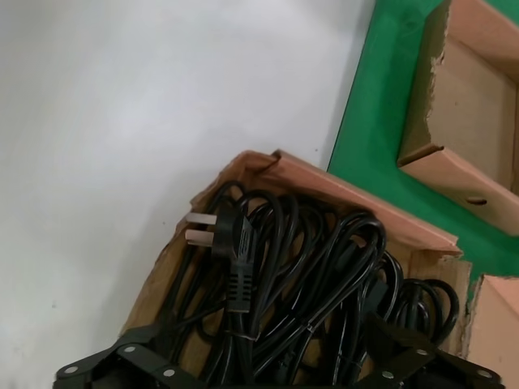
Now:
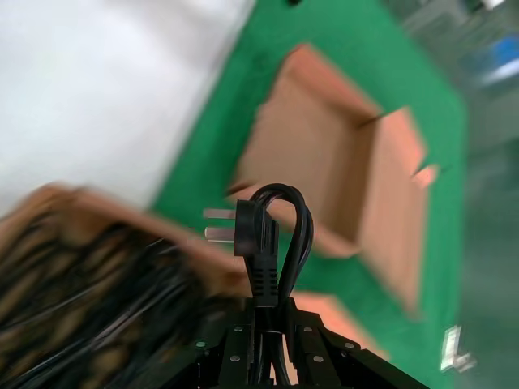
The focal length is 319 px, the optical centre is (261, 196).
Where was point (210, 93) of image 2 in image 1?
[363, 57]
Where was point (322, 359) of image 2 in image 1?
on the gripper
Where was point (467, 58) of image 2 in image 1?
out of view
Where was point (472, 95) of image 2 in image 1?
out of view
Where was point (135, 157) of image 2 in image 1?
[302, 128]
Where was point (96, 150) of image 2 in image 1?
[267, 122]
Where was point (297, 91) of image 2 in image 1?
[450, 48]
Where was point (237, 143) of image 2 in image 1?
[400, 108]
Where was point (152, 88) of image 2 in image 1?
[307, 56]
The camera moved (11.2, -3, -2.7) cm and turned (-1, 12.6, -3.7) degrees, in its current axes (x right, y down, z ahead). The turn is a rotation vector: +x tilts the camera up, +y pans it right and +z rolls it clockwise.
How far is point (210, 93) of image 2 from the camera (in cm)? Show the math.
Match in image 1: (363, 57)
Lens distortion: small
With the camera's turn undone = (363, 57) rotated by (1, -12.6, 3.7) degrees = (299, 61)
Shift in x = 299 − 210 = 89 px
Pixels from centre = 299 − 261 = 38 px
Depth = (focal length × move right − pixels from centre × move ahead) ÷ shift = (319 × 11.2 − 38 × (-2.7)) ÷ 89 = (3572.8 − (-102.6)) ÷ 89 = 3675.4 ÷ 89 = 41.3 cm
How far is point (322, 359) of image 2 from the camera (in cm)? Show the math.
Match in image 1: it moves with the camera, so can't triangulate
Estimated depth ≈ 9.6 cm
